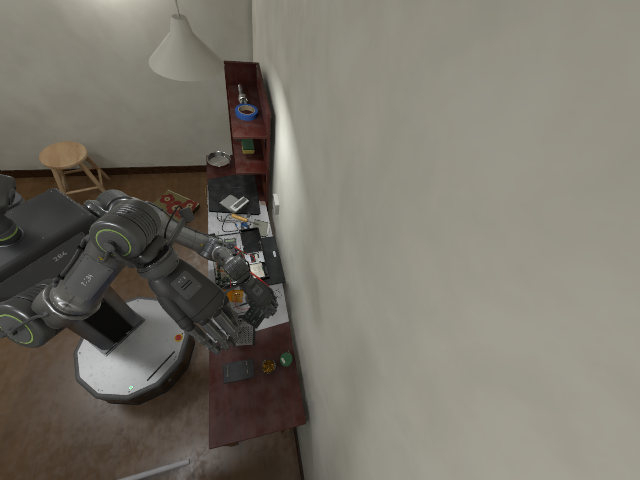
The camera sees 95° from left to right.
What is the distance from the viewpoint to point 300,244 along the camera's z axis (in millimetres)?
1094

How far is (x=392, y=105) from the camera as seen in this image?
1.290 ft

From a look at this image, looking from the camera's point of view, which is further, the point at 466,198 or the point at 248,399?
the point at 248,399

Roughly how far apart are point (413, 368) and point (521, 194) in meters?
0.28

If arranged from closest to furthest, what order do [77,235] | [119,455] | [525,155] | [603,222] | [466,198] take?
1. [603,222]
2. [525,155]
3. [466,198]
4. [77,235]
5. [119,455]

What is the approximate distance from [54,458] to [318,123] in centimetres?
216.3

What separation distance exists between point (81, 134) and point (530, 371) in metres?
3.10

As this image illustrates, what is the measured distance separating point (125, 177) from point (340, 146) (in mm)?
2815

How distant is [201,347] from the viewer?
1972mm

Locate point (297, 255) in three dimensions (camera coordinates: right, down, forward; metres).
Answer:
(-0.090, 0.062, 1.175)

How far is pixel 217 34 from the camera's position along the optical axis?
199.7 cm

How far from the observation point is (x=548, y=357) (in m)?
0.22

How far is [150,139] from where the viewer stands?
2505 mm

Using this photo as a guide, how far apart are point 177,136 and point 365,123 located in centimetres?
254.0

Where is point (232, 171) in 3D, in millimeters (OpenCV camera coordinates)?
(-584, -457, 1960)

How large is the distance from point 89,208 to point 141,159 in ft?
6.62

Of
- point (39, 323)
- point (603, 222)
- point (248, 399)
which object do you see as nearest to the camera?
point (603, 222)

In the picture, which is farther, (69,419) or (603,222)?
(69,419)

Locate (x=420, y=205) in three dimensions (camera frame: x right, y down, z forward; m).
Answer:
(0.121, -0.042, 0.354)

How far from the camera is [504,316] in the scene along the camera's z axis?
0.829 feet

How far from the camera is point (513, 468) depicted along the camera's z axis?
259mm

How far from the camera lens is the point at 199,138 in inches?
102.36

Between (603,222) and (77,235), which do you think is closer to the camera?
(603,222)
